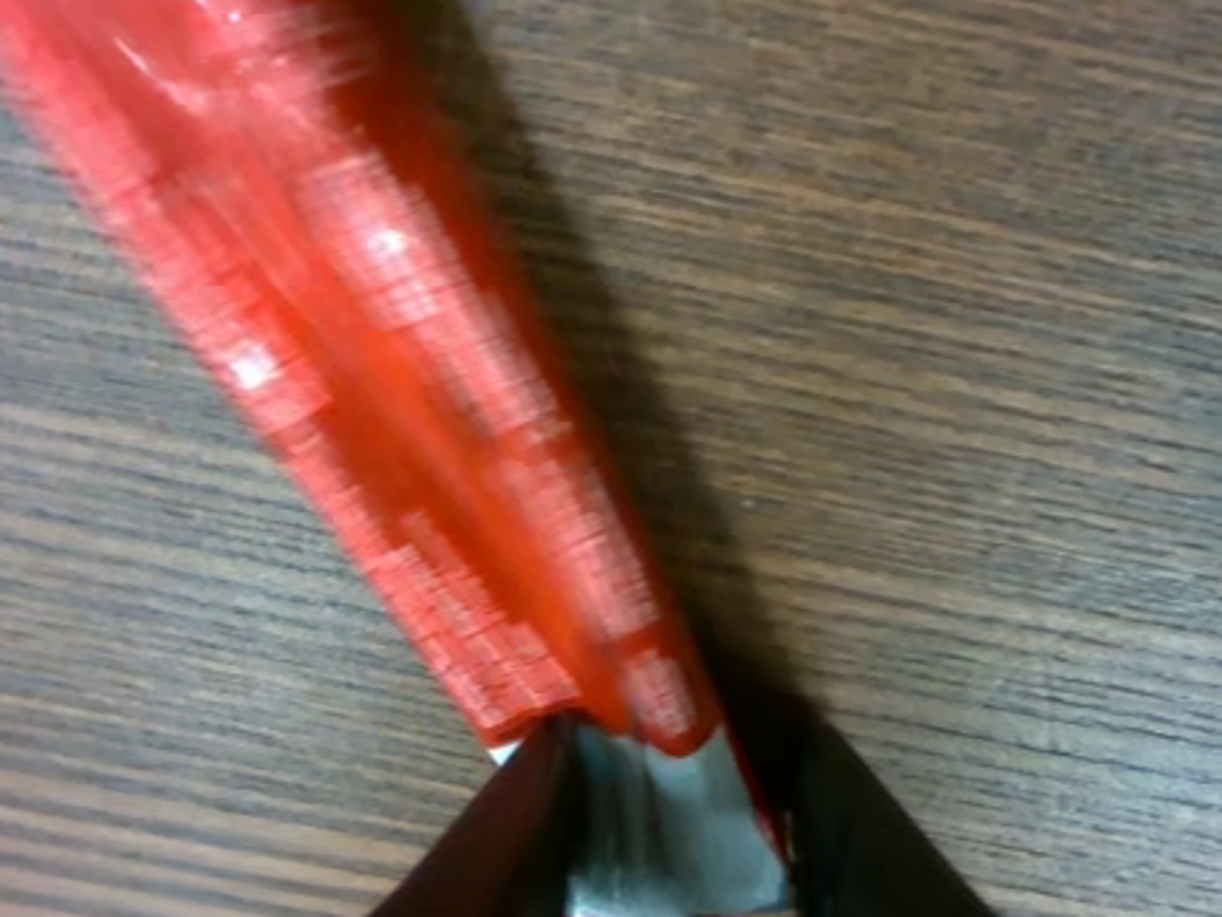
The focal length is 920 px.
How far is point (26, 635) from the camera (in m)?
0.099
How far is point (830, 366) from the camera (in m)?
0.081
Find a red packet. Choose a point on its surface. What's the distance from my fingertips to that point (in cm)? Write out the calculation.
Where the fingertips would meet: pixel (684, 768), depth ≈ 9.5 cm
Red packet: pixel (190, 41), depth ≈ 6.8 cm
Ahead = object depth − fingertip depth = 6.8 − 9.5 = -2.7 cm
Right of the fingertips ≈ -3.7 cm
Down from the fingertips ≈ -6.4 cm
Distance = √(ahead² + right² + down²) = √((-2.7)² + (-3.7)² + (-6.4)²) = 7.9 cm
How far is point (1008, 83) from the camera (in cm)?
7.1
